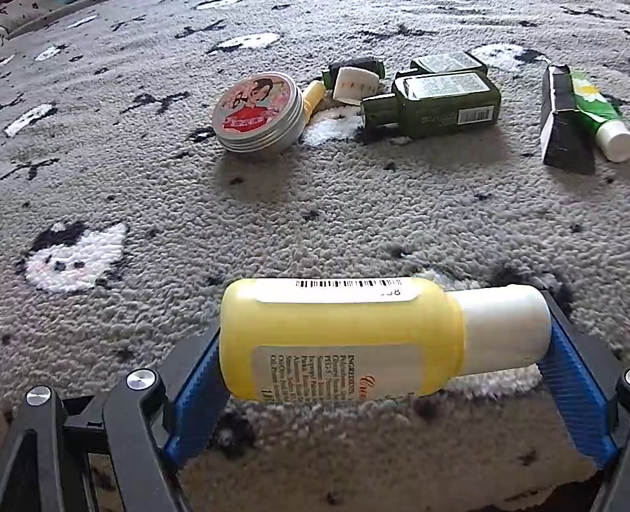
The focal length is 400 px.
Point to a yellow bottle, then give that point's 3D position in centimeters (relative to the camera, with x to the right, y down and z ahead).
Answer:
[340,339], at (0.5, 1.8, 8.6)

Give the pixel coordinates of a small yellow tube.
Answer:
(313, 97)

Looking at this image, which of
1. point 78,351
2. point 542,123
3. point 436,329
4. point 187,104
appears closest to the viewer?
point 436,329

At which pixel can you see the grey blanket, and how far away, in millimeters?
(456, 217), 210 millimeters

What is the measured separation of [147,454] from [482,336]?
79 millimetres

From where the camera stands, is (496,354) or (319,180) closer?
(496,354)

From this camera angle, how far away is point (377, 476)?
0.162 m

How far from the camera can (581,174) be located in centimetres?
21.9

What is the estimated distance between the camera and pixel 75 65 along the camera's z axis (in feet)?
1.593

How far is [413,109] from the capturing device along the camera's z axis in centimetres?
25.3

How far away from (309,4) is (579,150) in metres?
0.444

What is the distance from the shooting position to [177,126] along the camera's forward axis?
1.029 ft

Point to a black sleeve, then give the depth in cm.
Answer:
(562,118), 21.8 cm

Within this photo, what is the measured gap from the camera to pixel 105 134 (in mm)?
330

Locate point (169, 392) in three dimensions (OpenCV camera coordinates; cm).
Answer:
(-3.3, 3.1, 8.1)

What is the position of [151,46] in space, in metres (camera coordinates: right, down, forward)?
(-0.247, -0.281, 0.478)

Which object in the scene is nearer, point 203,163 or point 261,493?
point 261,493

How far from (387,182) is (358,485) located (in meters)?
0.172

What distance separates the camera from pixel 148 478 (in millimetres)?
57

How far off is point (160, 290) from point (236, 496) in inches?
4.43

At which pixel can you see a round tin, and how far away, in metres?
(258, 113), 0.251 metres

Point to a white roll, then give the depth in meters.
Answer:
(354, 81), 0.274 meters

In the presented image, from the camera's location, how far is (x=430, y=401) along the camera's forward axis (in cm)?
16.0
